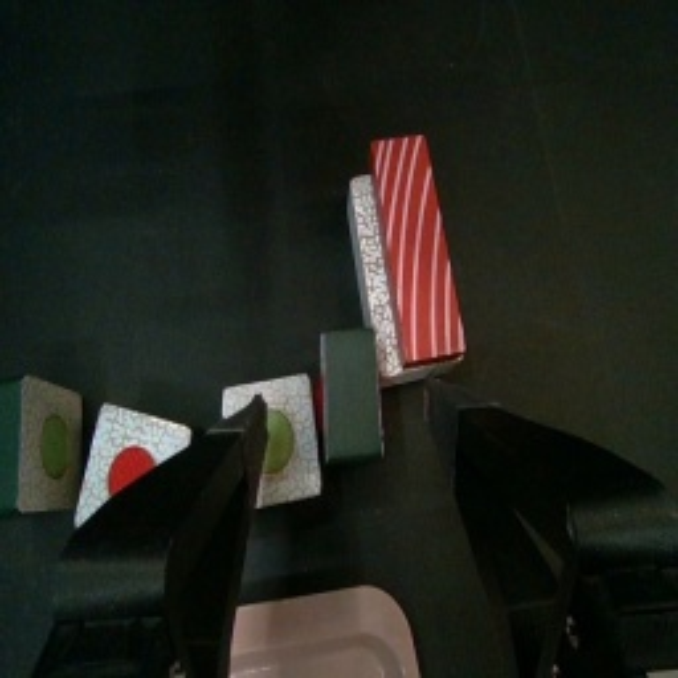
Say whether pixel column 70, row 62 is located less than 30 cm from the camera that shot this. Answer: yes
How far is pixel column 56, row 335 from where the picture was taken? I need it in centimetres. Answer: 18.1
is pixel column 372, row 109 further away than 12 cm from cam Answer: yes
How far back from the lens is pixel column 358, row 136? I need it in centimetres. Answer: 20.5
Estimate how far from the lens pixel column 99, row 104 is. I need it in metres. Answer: 0.203
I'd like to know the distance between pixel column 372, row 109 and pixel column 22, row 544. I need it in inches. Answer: 8.3
